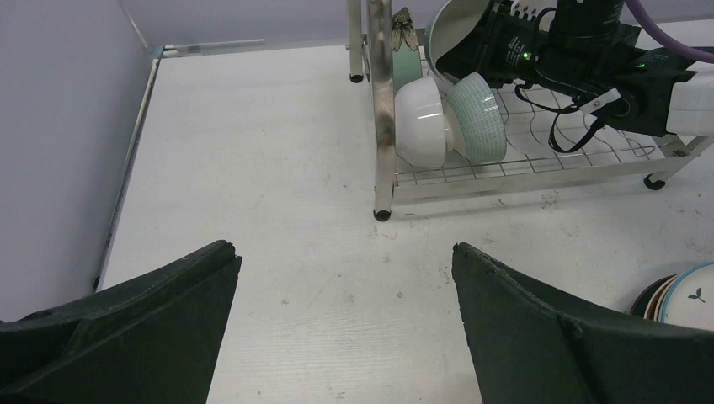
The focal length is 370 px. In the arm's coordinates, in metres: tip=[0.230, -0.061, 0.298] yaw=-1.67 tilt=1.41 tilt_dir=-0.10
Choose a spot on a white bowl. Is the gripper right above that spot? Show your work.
White bowl: pixel (420, 130)
Going straight down, the gripper lands at: (353, 354)
Error right in the picture ≈ 0.074 m
Error up in the picture ≈ 0.215 m
Picture right, in the arm's axes = (cos(yaw), sin(yaw)) = (cos(-1.67), sin(-1.67)) = (-0.099, -0.995)
Picture up, in the arm's axes = (-sin(yaw), cos(yaw)) = (0.995, -0.099)
Move = error right × picture right + error up × picture up = 0.074 × (-0.099, -0.995) + 0.215 × (0.995, -0.099) = (0.207, -0.095) m
New position = tip + move = (0.230, -0.061) + (0.207, -0.095) = (0.437, -0.156) m
Distance to move = √(0.207² + (-0.095)²) = 0.228 m
Lined up (within 0.02 m)? 0.228 ≥ 0.02, so no
